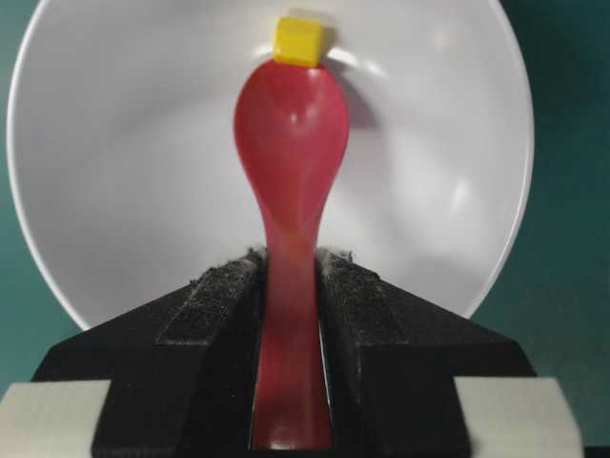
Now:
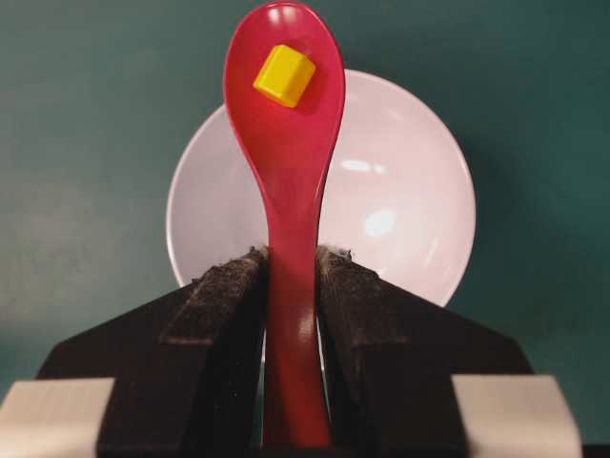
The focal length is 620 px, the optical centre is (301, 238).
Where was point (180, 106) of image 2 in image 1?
out of view
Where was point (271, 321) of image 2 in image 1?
moved
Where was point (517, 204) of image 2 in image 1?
[586, 104]
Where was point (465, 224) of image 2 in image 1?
[510, 183]
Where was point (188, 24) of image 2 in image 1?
out of view
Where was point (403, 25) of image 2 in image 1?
out of view
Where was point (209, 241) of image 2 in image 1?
[96, 176]
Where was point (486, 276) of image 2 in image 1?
[525, 216]
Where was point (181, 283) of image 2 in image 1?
[44, 266]
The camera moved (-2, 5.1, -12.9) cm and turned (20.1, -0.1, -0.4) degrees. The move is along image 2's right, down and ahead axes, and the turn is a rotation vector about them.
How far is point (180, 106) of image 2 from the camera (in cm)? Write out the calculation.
Same point in image 1: out of view, so can't triangulate
Depth by eye: about 40.0 cm
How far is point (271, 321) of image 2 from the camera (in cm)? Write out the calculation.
Same point in image 1: it moved, so can't triangulate
Depth by eye: about 15.7 cm
